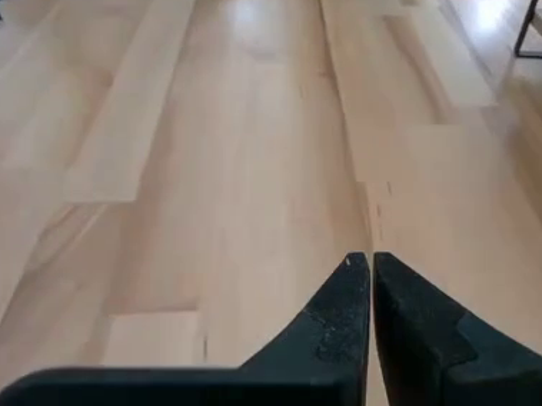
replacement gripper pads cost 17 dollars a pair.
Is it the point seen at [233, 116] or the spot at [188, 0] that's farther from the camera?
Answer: The spot at [188, 0]
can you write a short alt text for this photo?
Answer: a dark gripper held over a bare, light wood plank surface.
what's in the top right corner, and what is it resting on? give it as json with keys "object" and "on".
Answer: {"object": "thin dark frame or leg", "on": "wood surface"}
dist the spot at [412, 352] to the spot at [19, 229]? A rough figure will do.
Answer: 10 inches
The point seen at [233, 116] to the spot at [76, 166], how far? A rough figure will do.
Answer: 4 inches
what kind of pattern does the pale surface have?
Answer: it has a wood grain pattern split into long planks of slightly different shades.
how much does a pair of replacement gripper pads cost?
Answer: a pair costs 17 dollars.
